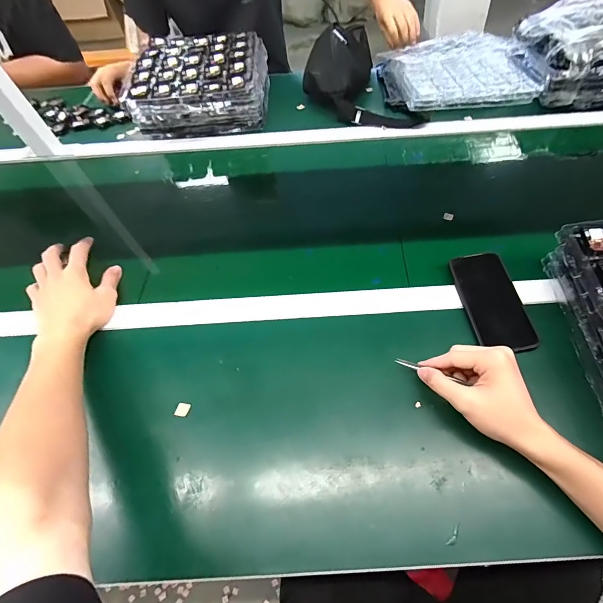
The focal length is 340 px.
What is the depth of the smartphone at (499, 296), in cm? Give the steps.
Edges: (473, 255), (517, 352)
Actual span across the view: about 15.1 cm
Apparent span = sqrt((517 - 473)^2 + (352 - 255)^2) = 107 px
Depth = focal length * actual span / apparent span = 340 * 15.1 / 107 = 48.0 cm
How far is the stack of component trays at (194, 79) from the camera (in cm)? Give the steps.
Edges: (121, 91), (270, 82)
Actual span across the view: about 34.3 cm
Apparent span = sqrt((270 - 121)^2 + (91 - 82)^2) = 149 px
Depth = focal length * actual span / apparent span = 340 * 34.3 / 149 = 78.3 cm
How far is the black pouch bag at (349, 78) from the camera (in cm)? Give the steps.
Edges: (334, 22), (406, 128)
Actual span across the view: about 29.5 cm
Apparent span = sqrt((406 - 334)^2 + (128 - 22)^2) = 128 px
Depth = focal length * actual span / apparent span = 340 * 29.5 / 128 = 78.4 cm
